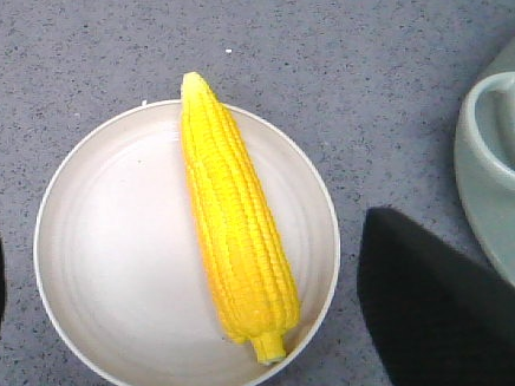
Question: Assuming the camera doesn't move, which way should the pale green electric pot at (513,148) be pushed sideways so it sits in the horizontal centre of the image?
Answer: left

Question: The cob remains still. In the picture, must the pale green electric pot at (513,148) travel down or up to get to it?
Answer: down

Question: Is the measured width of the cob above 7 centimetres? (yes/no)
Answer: no

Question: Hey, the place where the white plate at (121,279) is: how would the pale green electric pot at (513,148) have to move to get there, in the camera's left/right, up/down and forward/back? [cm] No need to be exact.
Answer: left 22 centimetres / down 9 centimetres / forward 6 centimetres

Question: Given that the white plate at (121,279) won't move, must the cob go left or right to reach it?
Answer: left

